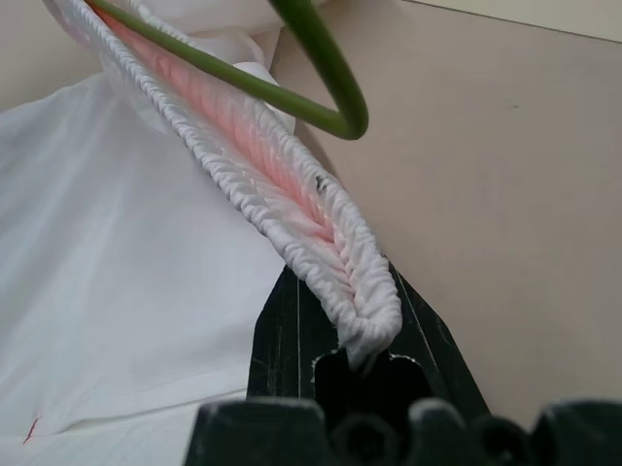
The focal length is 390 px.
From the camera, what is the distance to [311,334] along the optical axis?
0.060m

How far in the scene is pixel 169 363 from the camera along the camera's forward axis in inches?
6.19

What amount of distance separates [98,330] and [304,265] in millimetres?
155

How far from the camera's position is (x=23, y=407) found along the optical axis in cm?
17.8

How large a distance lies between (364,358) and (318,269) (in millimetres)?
16

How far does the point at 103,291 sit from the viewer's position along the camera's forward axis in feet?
0.601

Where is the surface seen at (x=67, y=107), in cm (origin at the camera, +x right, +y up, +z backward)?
(-16.0, 8.4, -25.5)

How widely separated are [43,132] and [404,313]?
278 millimetres

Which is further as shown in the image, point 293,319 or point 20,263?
point 20,263

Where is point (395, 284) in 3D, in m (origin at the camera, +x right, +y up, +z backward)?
(0.015, -0.009, -0.066)

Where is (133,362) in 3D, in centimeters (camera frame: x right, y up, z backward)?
(-7.4, -5.6, -16.5)

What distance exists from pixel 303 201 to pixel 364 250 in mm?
18

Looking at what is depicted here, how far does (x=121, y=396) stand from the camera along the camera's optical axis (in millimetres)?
156

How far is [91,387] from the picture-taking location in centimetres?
16.5

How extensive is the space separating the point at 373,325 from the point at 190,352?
117 mm

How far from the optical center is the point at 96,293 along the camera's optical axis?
184mm

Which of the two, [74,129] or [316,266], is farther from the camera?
[74,129]

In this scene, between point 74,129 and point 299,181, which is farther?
point 74,129

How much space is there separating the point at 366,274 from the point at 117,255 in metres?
0.165

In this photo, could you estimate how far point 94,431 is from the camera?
0.149 meters

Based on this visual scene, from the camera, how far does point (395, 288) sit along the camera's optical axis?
0.065 metres
